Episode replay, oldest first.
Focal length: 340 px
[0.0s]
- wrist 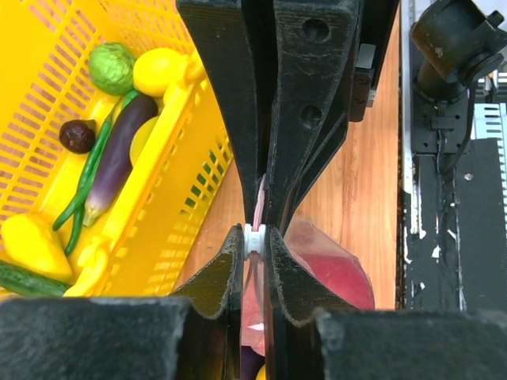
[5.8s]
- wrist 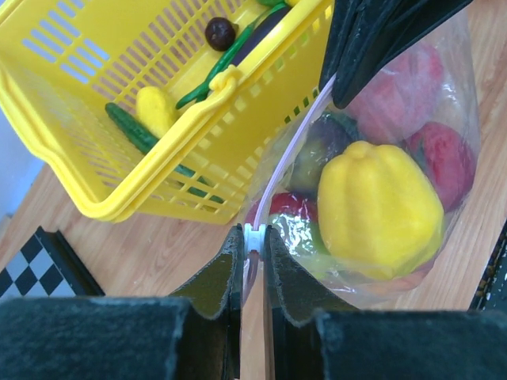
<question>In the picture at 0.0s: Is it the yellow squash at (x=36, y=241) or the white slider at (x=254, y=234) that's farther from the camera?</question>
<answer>the yellow squash</answer>
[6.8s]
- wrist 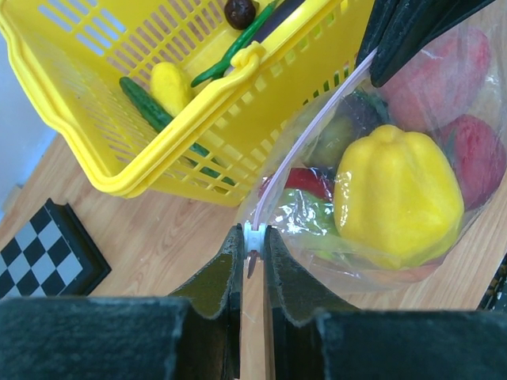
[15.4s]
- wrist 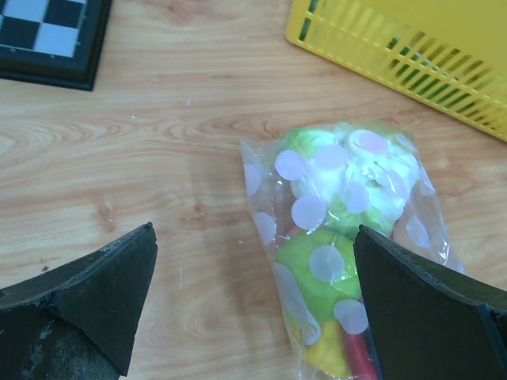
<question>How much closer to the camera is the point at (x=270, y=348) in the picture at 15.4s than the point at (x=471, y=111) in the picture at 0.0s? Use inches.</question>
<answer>4.0 inches</answer>
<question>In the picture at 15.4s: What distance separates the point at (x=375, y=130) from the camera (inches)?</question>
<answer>~11.8 inches</answer>
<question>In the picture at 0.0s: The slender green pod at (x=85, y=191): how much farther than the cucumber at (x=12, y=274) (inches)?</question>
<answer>~2.8 inches</answer>
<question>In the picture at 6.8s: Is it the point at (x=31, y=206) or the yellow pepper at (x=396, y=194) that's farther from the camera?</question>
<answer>the point at (x=31, y=206)</answer>
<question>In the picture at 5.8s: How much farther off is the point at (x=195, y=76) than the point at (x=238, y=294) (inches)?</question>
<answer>~19.3 inches</answer>
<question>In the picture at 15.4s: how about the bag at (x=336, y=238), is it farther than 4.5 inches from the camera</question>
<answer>yes</answer>
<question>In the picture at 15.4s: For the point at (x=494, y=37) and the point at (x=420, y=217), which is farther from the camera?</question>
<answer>the point at (x=494, y=37)</answer>
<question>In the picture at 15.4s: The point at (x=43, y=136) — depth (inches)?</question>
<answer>~14.2 inches</answer>
